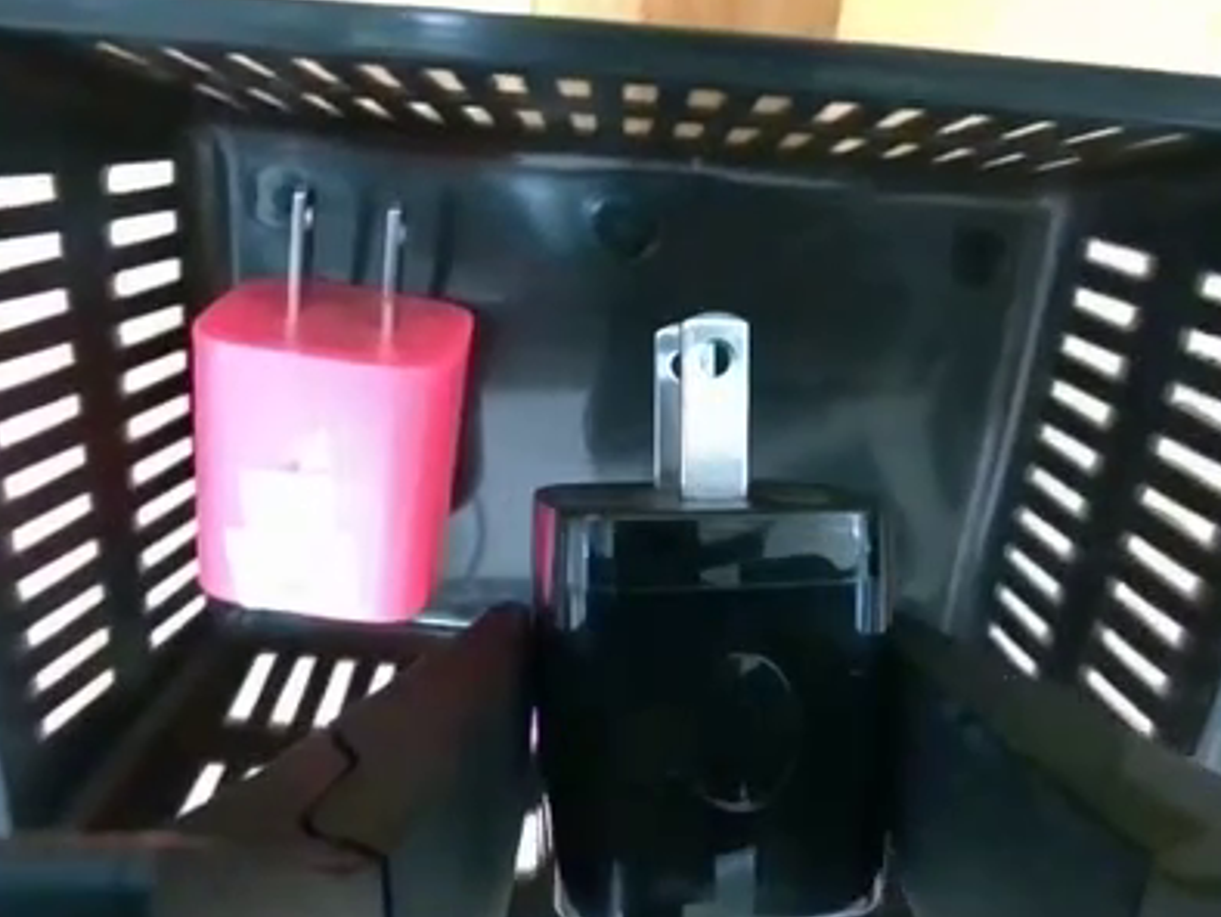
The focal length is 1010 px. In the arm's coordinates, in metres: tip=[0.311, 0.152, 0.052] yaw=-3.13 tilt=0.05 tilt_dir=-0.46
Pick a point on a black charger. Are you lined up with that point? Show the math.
Black charger: at (705, 701)
Spot straight below the gripper: (703, 654)
Gap right in the picture ≈ -0.001 m
Gap up in the picture ≈ 0.007 m (measured in the arm's xy plane; from this camera angle, the point appears below the landing spot)
Picture right, in the arm's axes = (cos(yaw), sin(yaw)) = (cos(-3.13), sin(-3.13)) = (-1.000, -0.012)
Picture up, in the arm's axes = (-sin(yaw), cos(yaw)) = (0.012, -1.000)
Move = gap right * picture right + gap up * picture up = -0.001 * (-1.000, -0.012) + 0.007 * (0.012, -1.000) = (0.001, -0.007) m
New position = tip + move = (0.311, 0.152) + (0.001, -0.007) = (0.312, 0.145) m
Length of the move = sqrt(0.001^2 + (-0.007)^2) = 0.007 m
Lined up (within 0.02 m)? 0.007 < 0.02, so yes
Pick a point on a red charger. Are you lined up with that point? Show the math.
Red charger: at (326, 447)
Spot straight below the gripper: (703, 654)
Gap right in the picture ≈ -0.048 m
Gap up in the picture ≈ 0.016 m
Picture right, in the arm's axes = (cos(yaw), sin(yaw)) = (cos(-3.13), sin(-3.13)) = (-1.000, -0.012)
Picture up, in the arm's axes = (-sin(yaw), cos(yaw)) = (0.012, -1.000)
Move = gap right * picture right + gap up * picture up = -0.048 * (-1.000, -0.012) + 0.016 * (0.012, -1.000) = (0.048, -0.015) m
New position = tip + move = (0.311, 0.152) + (0.048, -0.015) = (0.359, 0.137) m
Length of the move = sqrt(0.048^2 + (-0.015)^2) = 0.050 m
Lined up (within 0.02 m)? 0.050 >= 0.02, so no
